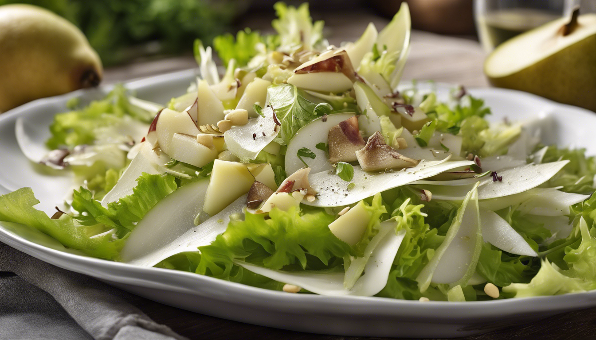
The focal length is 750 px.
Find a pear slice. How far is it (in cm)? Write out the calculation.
Pixel: (325, 73)
Edges: (288, 79), (353, 68)
Span in the image = √((353 − 288)² + (79 − 68)²) = 66 px
True span ≈ 3.4 cm
Depth = focal length × true span ÷ span in the image = 750 × 3.4 ÷ 66 = 38.6 cm
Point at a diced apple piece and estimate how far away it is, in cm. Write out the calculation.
Pixel: (322, 81)
Edges: (288, 79), (352, 84)
Span in the image = √((352 − 288)² + (84 − 79)²) = 64 px
True span ≈ 3.3 cm
Depth = focal length × true span ÷ span in the image = 750 × 3.3 ÷ 64 = 38.7 cm
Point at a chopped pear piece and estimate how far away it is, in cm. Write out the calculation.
Pixel: (382, 156)
Edges: (356, 151), (417, 164)
Span in the image = √((417 − 356)² + (164 − 151)²) = 62 px
True span ≈ 2.9 cm
Depth = focal length × true span ÷ span in the image = 750 × 2.9 ÷ 62 = 35.1 cm
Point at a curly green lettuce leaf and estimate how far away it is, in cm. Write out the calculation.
Pixel: (275, 243)
Edges: (201, 252), (348, 245)
Span in the image = √((348 − 201)² + (252 − 245)²) = 147 px
True span ≈ 6.4 cm
Depth = focal length × true span ÷ span in the image = 750 × 6.4 ÷ 147 = 32.7 cm
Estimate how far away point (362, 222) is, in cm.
32.9
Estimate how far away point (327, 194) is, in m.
0.345
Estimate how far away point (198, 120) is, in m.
0.391
